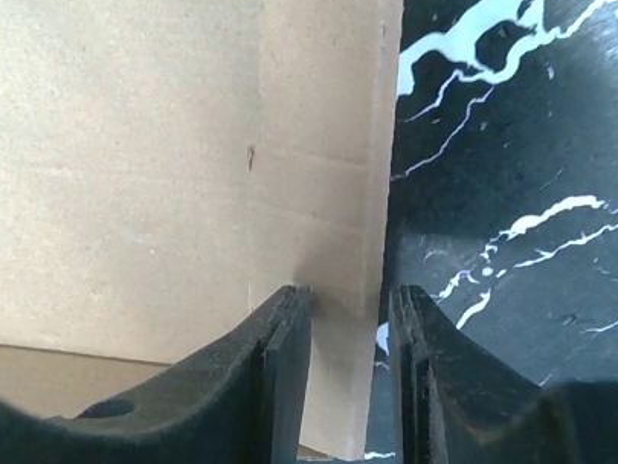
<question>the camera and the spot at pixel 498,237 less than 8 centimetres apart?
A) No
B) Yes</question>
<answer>A)</answer>
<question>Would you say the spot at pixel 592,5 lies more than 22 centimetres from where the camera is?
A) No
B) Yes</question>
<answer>A)</answer>
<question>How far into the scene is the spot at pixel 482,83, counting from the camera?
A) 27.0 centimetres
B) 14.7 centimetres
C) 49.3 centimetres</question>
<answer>B)</answer>
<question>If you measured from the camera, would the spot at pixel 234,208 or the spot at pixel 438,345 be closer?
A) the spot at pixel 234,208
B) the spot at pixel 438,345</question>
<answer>B)</answer>
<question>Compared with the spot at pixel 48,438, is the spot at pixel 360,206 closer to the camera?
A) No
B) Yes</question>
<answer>A)</answer>
